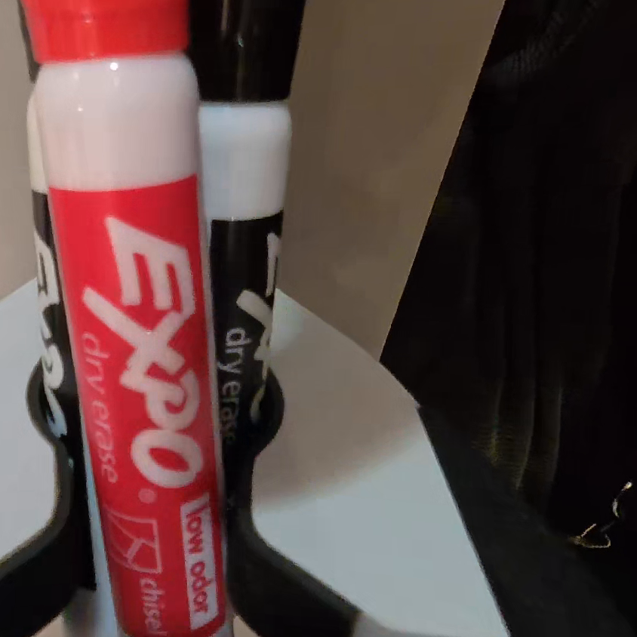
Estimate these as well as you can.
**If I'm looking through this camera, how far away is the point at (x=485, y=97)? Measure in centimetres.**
25.1 cm

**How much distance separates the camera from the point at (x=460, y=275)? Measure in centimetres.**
26.4 cm

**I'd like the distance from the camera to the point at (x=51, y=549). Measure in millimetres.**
65 mm

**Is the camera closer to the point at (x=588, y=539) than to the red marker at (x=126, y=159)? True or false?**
false

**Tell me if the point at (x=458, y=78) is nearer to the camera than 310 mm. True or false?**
true

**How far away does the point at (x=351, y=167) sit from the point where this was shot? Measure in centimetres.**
16.8 cm

